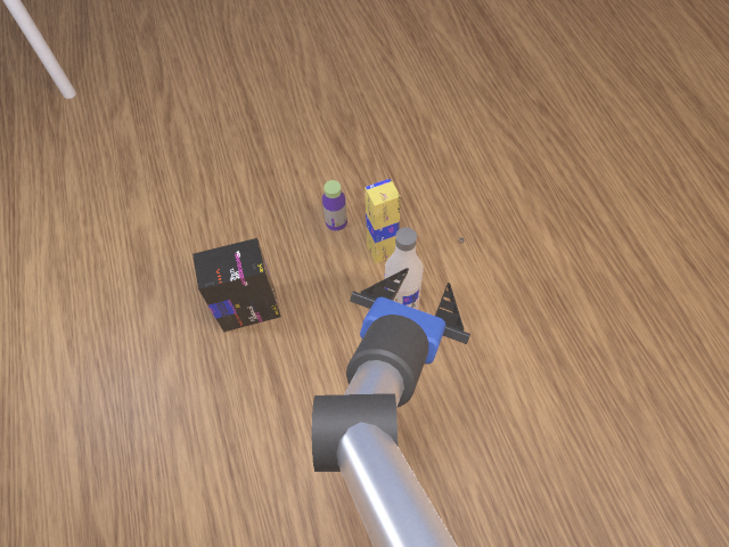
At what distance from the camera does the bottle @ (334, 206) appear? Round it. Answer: 105 cm
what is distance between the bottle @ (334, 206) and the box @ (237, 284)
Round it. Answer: 25 cm
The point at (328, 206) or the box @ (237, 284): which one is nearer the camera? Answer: the box @ (237, 284)
